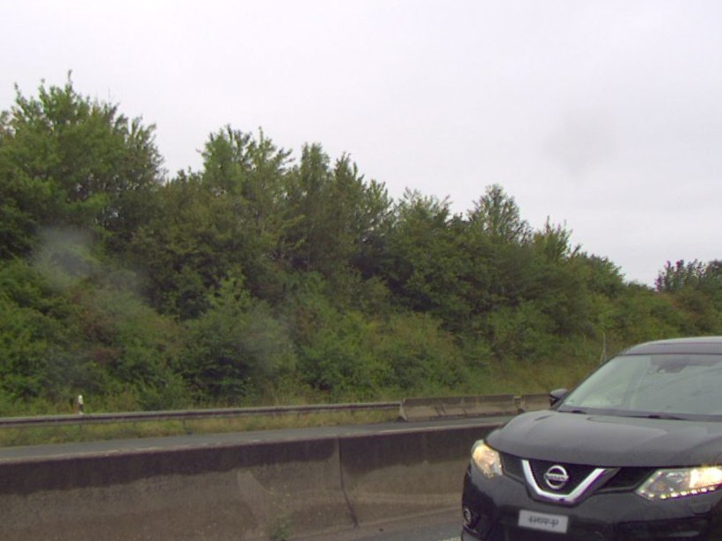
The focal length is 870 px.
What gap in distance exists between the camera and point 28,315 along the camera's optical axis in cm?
2901

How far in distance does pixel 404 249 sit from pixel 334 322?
9.62m

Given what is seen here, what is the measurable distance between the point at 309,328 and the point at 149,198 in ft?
32.5

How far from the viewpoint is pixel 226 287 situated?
1439 inches

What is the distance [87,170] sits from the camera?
3639 cm

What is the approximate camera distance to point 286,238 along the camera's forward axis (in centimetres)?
4930

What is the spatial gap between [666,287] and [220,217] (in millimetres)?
55646

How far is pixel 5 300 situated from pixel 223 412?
868 centimetres

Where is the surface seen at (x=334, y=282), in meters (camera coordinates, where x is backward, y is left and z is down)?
(-47.41, 1.49, 0.63)

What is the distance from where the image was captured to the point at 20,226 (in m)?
33.8

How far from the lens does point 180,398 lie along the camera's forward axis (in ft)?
102

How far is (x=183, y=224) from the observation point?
128 ft

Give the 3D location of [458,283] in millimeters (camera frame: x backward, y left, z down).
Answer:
(-52684, -5621, 766)

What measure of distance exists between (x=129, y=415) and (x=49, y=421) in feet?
9.31

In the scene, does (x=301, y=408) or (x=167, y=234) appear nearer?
(x=301, y=408)

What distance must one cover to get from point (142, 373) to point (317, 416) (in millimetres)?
6783

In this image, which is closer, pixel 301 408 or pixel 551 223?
pixel 301 408

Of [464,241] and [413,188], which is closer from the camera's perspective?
[464,241]

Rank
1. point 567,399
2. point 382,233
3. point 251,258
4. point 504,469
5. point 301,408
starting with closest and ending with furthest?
point 504,469
point 567,399
point 301,408
point 251,258
point 382,233

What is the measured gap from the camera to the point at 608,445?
206 inches

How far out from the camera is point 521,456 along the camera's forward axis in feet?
18.2

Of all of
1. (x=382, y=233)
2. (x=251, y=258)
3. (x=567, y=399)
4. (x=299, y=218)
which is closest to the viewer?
(x=567, y=399)

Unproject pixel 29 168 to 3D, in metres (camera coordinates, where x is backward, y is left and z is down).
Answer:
(-40.42, 15.74, -4.75)
